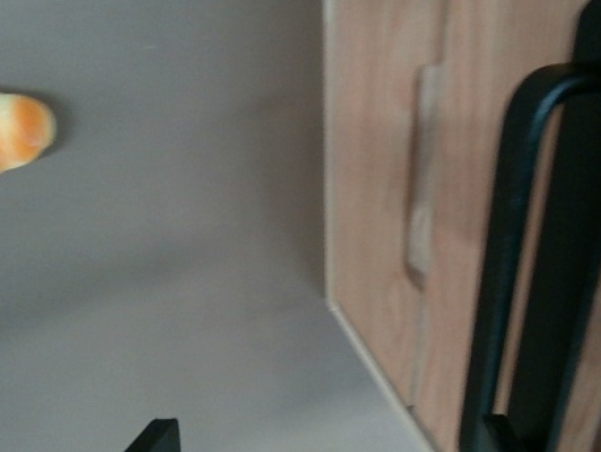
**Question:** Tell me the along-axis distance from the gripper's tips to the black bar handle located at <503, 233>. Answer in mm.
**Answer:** approximately 7mm

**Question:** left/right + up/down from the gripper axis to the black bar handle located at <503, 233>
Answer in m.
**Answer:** right 0.056m, up 0.053m

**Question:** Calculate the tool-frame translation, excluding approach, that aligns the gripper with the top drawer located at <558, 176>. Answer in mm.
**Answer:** right 79mm, up 70mm

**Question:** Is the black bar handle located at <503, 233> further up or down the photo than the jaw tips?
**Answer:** up

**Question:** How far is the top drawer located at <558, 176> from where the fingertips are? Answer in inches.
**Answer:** approximately 4.3in

